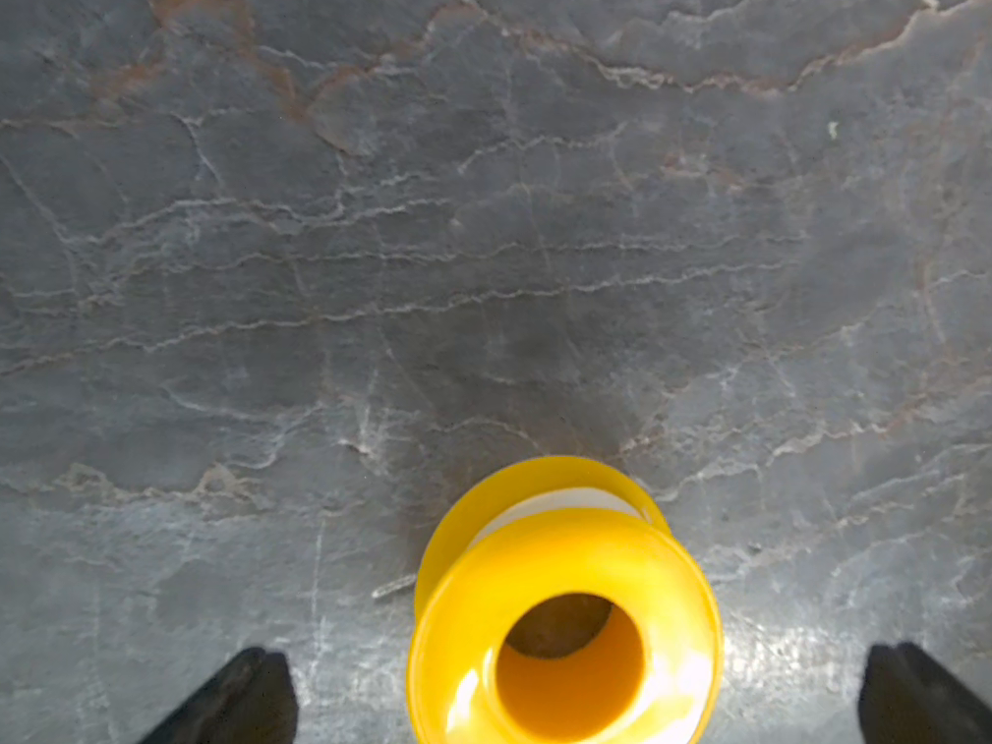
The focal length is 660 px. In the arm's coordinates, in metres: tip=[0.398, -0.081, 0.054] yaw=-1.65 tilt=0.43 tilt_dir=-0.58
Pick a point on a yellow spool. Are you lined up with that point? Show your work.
Yellow spool: pixel (562, 685)
Where the gripper would land: (548, 593)
Offset right in the image ~ 0.005 m
Offset up in the image ~ -0.025 m
Image right, in the arm's axes = (cos(yaw), sin(yaw)) = (cos(-1.65), sin(-1.65)) = (-0.079, -0.997)
Image up, in the arm's axes = (-sin(yaw), cos(yaw)) = (0.997, -0.079)
Move = offset right * image right + offset up * image up = 0.005 * (-0.079, -0.997) + (-0.025) * (0.997, -0.079) = (-0.025, -0.003) m
Goal = tip + move = (0.398, -0.081) + (-0.025, -0.003) = (0.373, -0.084) m
Length of the move = sqrt((-0.025)**2 + (-0.003)**2) = 0.025 m
Lined up (within 0.02 m)? 0.025 >= 0.02, so no
